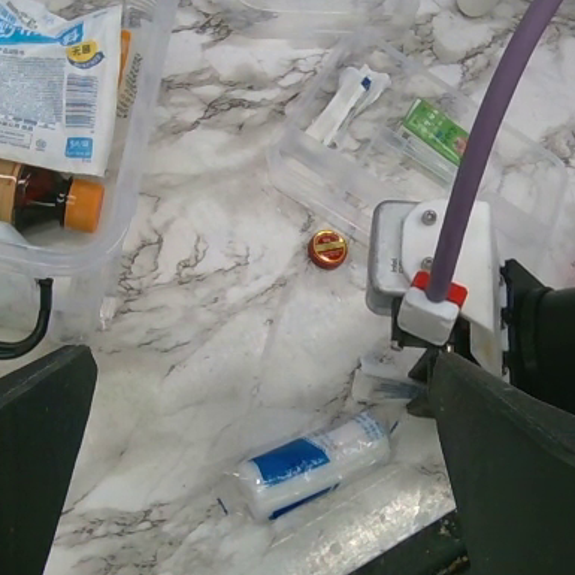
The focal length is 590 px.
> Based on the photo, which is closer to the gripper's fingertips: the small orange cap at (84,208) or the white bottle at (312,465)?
white bottle
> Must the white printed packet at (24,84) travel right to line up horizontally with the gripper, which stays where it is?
Yes.
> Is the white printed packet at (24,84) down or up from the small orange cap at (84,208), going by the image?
up
